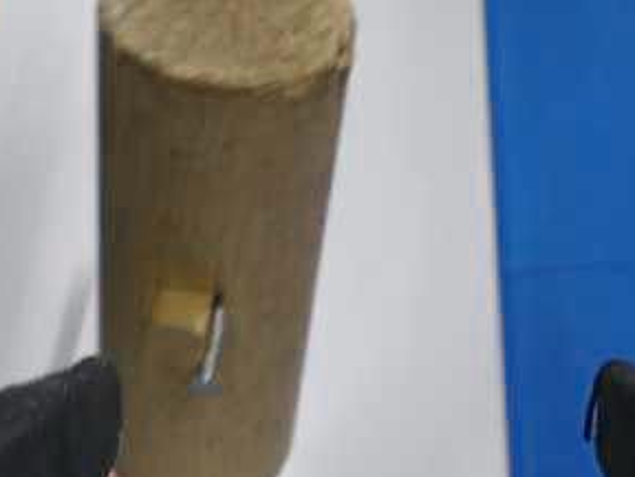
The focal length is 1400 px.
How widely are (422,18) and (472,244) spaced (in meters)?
0.15

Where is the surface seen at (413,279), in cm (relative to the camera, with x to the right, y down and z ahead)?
(3.5, 1.5, 51.1)

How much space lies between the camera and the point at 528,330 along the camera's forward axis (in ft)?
1.62

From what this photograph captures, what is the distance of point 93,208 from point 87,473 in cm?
40.7

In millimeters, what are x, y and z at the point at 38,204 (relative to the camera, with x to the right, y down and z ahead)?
(-109, -13, 562)

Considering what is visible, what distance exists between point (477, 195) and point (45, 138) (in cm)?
18.2

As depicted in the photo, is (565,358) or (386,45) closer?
(565,358)

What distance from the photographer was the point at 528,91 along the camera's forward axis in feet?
1.97

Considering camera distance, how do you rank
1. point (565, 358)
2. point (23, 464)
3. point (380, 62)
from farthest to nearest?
point (380, 62)
point (565, 358)
point (23, 464)

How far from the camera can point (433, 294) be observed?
504mm

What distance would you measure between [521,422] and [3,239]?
0.21 meters

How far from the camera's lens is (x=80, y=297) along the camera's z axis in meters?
0.52

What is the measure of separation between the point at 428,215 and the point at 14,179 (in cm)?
16.8

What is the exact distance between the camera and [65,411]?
0.15 m

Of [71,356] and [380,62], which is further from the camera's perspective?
[380,62]

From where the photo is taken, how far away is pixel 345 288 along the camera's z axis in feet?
1.67

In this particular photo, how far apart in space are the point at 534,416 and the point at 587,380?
2.5 cm

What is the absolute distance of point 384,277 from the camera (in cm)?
51.2

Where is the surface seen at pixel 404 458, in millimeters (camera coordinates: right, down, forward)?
(28, 70, 446)

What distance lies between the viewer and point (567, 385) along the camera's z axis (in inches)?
18.63

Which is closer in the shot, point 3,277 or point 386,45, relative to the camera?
point 3,277

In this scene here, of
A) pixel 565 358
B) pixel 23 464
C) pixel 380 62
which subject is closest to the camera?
pixel 23 464

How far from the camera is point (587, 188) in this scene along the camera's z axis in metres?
0.55
